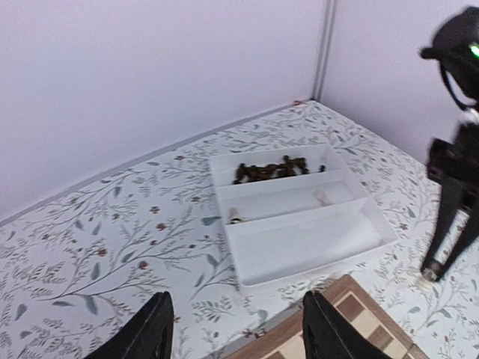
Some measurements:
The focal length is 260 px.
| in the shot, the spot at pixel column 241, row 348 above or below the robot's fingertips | below |
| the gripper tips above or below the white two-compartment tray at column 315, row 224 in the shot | below |
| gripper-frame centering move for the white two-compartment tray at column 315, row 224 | right 5.1 in, down 6.3 in |
